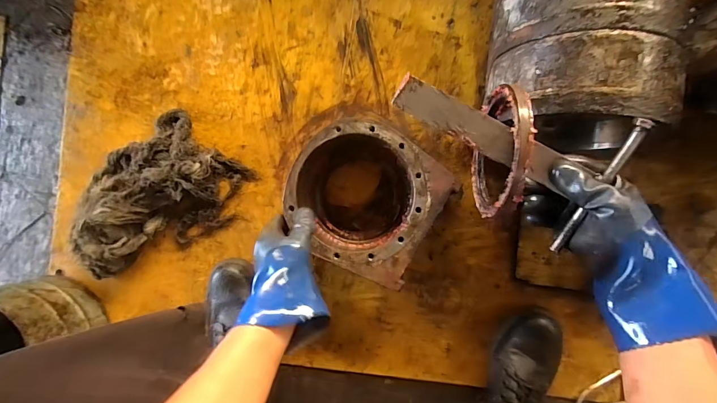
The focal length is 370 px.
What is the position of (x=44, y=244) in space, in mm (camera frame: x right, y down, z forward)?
(-577, 79, 680)

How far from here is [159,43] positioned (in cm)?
67.5

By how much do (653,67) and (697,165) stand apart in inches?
12.36

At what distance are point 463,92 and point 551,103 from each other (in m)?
0.246

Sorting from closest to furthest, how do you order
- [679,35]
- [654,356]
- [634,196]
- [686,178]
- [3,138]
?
[654,356], [634,196], [679,35], [686,178], [3,138]

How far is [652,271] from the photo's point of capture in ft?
1.092

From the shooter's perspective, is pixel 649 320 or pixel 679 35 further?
pixel 679 35

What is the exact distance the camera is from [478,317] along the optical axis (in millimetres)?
625

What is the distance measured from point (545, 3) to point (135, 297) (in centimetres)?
77.1

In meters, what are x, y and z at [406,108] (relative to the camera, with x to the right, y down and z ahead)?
(0.050, -0.096, 0.385)

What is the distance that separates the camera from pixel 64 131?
0.682 meters

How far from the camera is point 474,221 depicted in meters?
0.635

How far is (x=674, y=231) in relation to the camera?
61.0cm

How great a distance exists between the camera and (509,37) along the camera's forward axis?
0.473 m

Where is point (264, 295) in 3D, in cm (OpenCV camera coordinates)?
(-10.7, 10.7, 41.9)

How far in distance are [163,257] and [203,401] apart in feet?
1.398

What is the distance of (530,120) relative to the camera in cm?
36.1

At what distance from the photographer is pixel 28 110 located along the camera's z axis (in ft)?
2.262

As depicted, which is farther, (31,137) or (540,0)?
(31,137)

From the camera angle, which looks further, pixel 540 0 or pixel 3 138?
pixel 3 138

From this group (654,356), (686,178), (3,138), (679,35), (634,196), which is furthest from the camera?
(3,138)

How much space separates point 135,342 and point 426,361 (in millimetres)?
445

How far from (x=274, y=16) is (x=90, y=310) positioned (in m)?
0.609
